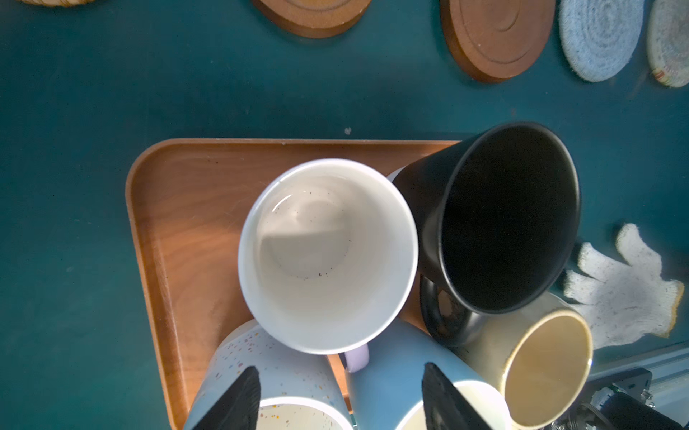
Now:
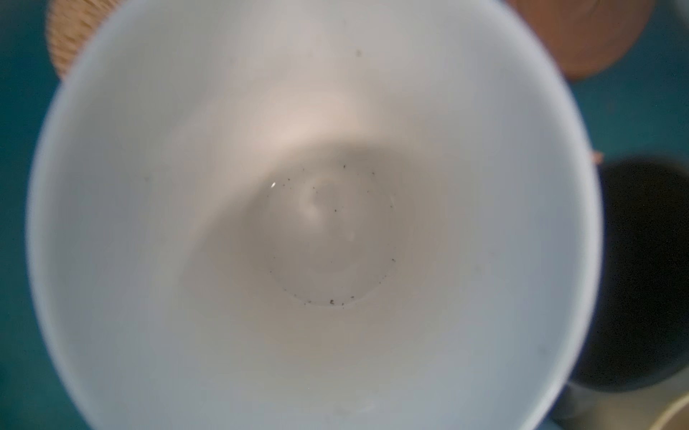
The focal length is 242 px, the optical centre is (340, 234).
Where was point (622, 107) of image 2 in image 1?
[524, 106]
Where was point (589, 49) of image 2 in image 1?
[507, 48]
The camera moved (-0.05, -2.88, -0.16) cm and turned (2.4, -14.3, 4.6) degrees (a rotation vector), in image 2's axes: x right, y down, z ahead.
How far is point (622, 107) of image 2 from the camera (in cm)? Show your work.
Match in image 1: (524, 106)
Lens distortion: small, but non-square pixels can throw off triangulation
Depth ≈ 18.7 cm
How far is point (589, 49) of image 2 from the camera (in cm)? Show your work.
Match in image 1: (507, 48)
Lens distortion: small, but non-square pixels can throw off triangulation
Depth ≈ 17.5 cm
